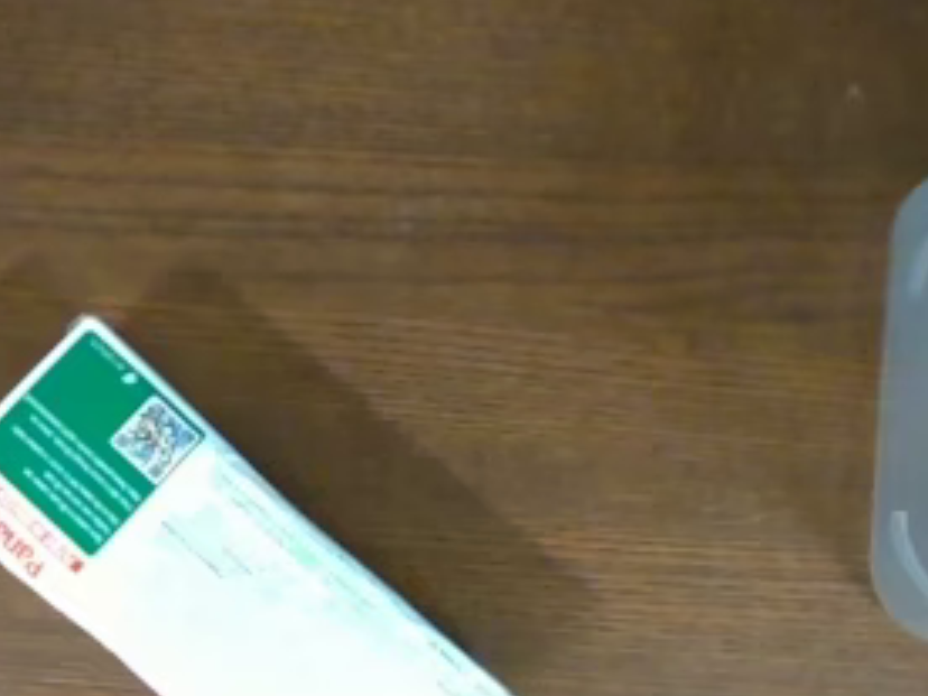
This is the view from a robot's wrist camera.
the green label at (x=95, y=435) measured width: 1.3 inches
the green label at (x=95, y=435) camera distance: 8.8 inches
